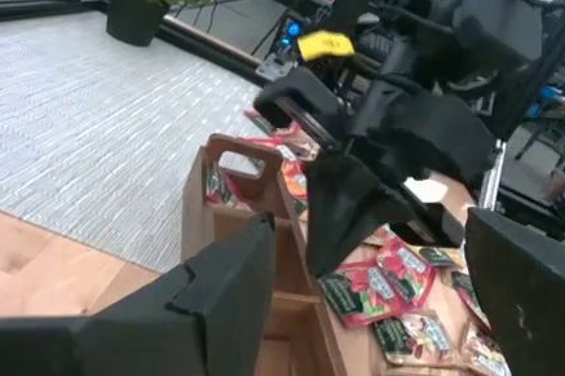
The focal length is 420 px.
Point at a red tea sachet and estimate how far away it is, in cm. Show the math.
Pixel: (407, 270)
Endpoints: (382, 247), (427, 293)
Apparent span = √((427 − 382)² + (293 − 247)²) = 64 px
True span ≈ 6.4 cm
Distance = focal length × true span / apparent span = 420 × 6.4 / 64 = 42.0 cm
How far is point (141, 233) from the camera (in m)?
0.315
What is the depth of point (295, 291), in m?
0.277
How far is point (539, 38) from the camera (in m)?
0.273
